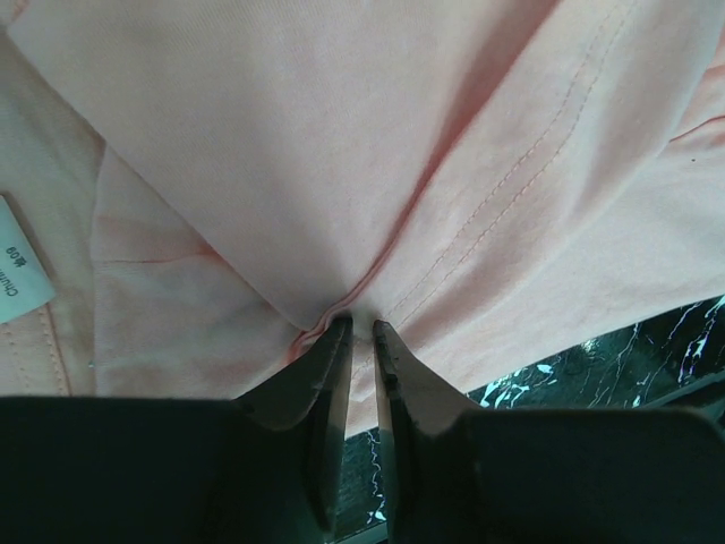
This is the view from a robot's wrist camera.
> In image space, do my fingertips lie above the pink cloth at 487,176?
No.
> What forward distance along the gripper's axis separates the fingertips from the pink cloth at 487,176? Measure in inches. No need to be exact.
About 1 in, forward only.
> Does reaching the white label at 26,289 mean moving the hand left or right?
Hmm, left.
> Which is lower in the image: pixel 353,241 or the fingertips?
In the image, the fingertips appear lower than pixel 353,241.
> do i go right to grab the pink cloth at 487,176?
yes
